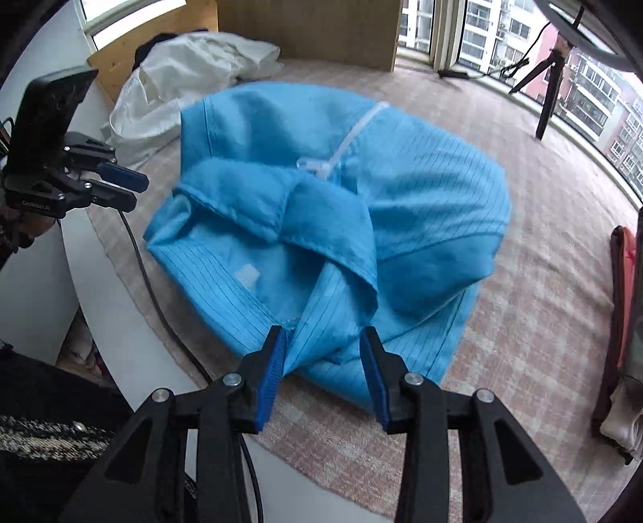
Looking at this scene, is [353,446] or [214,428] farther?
[353,446]

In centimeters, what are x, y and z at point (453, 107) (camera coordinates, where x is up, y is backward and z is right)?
(29.1, -33.3, 23.8)

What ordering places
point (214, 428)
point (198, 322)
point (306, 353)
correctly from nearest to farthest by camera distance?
point (214, 428), point (306, 353), point (198, 322)

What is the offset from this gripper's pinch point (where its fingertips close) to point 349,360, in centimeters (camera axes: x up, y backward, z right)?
(-1.9, -1.3, 1.6)

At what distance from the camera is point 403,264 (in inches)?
6.24

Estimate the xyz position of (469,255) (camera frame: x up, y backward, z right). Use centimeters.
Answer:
(0.8, -14.3, 9.7)

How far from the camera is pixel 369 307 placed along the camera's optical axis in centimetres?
14.7

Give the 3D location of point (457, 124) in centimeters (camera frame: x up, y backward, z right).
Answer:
(23.1, -30.8, 22.0)

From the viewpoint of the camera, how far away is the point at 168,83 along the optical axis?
276mm

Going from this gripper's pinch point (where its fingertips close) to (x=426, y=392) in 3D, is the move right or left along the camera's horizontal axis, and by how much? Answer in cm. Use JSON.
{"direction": "right", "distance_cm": 3.3}

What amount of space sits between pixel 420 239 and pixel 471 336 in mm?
106

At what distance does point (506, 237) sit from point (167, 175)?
1.508 feet

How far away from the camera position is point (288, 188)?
17.4 cm

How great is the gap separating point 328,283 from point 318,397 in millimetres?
92

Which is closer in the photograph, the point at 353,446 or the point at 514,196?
the point at 353,446

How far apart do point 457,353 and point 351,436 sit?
0.11 metres

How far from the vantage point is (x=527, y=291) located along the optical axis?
194mm

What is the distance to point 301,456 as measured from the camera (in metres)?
0.15

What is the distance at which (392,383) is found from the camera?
0.252ft

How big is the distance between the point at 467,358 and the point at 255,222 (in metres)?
0.20

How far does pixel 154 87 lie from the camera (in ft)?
0.87

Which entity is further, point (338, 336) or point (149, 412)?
point (338, 336)

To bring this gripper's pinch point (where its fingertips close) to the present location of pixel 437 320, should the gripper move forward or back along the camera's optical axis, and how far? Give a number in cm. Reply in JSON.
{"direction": "forward", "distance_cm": 3.0}

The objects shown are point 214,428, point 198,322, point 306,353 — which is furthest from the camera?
point 198,322

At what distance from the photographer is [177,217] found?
7.20 inches

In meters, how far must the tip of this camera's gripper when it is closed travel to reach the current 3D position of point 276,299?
0.05

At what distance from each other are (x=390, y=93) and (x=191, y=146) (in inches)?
13.97
